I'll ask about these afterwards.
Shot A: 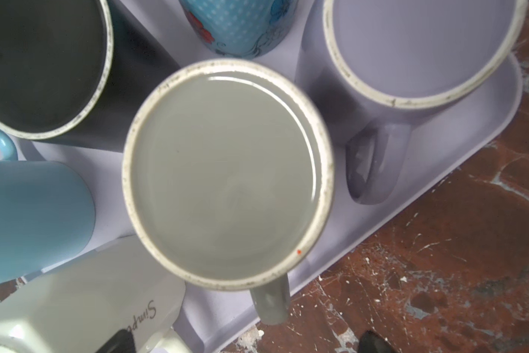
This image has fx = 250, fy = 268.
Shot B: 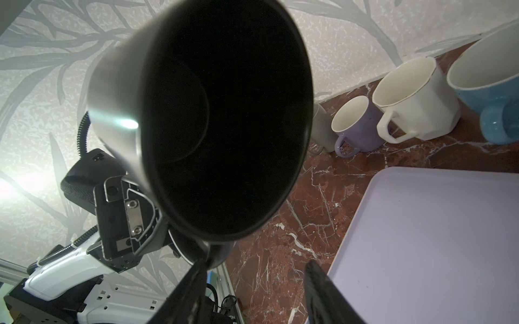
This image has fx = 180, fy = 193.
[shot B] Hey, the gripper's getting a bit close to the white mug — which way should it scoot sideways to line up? right
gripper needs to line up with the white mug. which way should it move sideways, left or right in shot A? left
